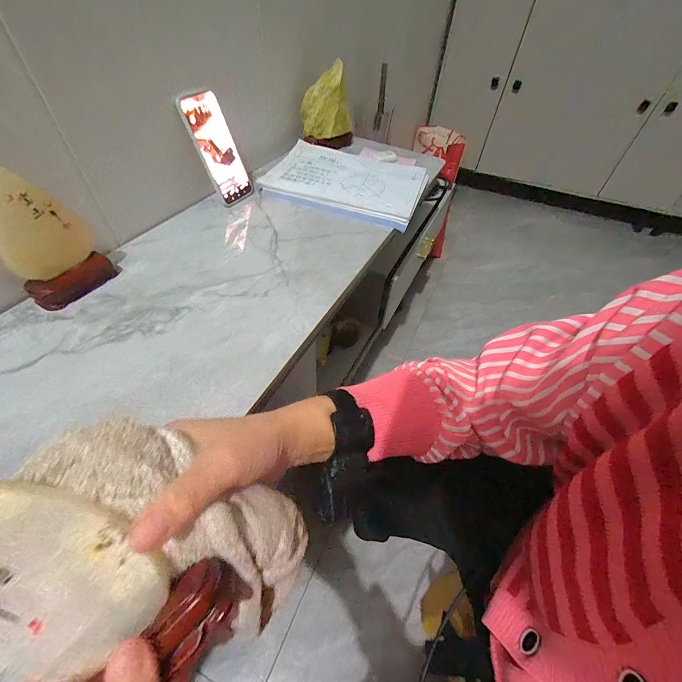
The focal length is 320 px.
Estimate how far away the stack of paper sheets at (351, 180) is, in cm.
65.7
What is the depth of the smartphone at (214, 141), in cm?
54.7
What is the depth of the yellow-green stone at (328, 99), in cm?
72.6
